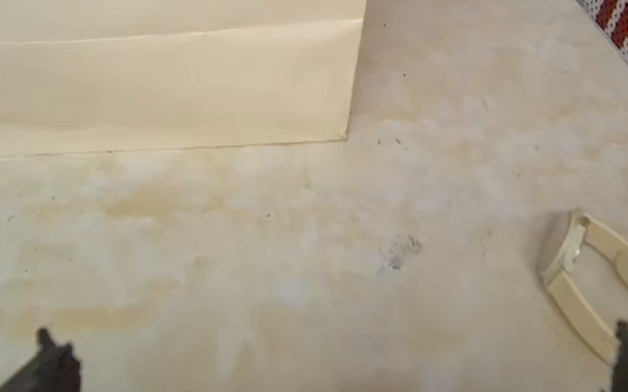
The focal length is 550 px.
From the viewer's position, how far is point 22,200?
0.864 feet

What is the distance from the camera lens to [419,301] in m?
0.25

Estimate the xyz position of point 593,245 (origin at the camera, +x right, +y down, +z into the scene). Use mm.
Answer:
(128, 20, 253)

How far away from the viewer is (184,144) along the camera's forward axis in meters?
0.28

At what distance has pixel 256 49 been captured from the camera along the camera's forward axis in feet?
0.82

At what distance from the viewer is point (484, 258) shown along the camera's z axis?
0.864 ft

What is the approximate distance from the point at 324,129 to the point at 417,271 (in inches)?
3.33

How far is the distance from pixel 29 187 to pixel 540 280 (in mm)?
240

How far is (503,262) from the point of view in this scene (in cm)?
26.3

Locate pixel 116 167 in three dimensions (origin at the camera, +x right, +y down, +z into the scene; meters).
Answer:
(-0.097, -0.015, 0.279)

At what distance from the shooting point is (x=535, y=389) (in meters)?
0.23

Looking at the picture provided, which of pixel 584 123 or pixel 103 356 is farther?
pixel 584 123

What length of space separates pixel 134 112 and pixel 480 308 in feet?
0.58

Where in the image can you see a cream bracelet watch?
(608, 275)

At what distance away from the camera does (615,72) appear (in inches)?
14.42

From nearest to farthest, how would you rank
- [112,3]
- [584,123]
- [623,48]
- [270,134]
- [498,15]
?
[112,3], [270,134], [584,123], [498,15], [623,48]

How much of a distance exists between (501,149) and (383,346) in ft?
0.45

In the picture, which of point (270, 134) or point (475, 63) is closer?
point (270, 134)
